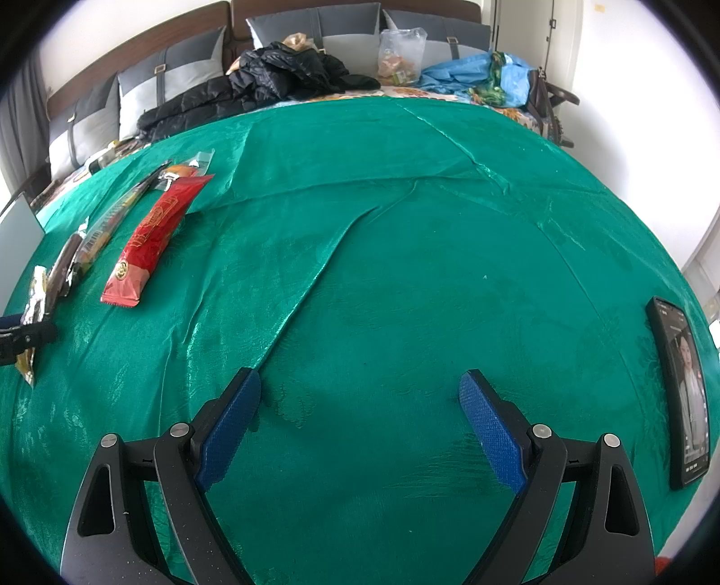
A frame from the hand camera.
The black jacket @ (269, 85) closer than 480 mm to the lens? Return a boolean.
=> false
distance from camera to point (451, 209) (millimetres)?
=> 186 mm
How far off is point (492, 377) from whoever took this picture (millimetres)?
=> 111 mm
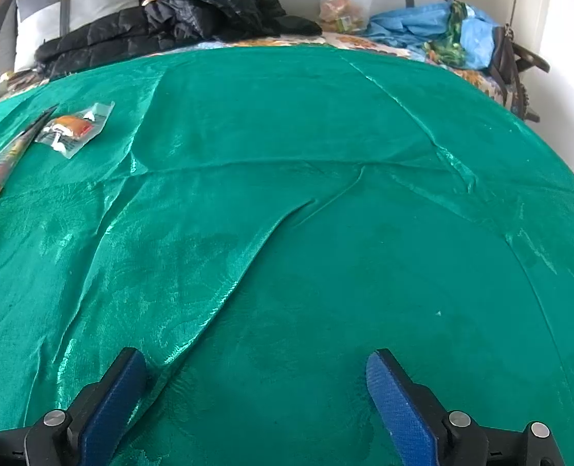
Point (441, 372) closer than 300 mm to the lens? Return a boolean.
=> true
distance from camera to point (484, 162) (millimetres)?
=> 227 mm
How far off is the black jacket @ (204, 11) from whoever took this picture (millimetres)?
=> 663 mm
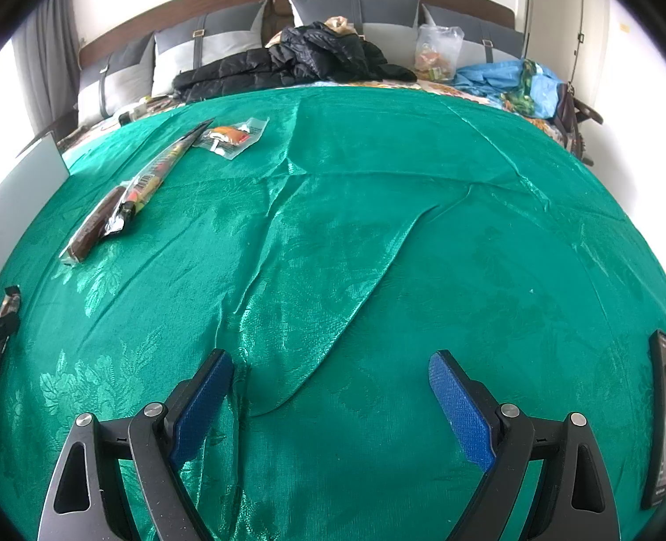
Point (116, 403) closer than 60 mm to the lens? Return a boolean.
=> false
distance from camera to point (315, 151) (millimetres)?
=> 230 mm
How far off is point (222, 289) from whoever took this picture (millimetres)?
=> 136 mm
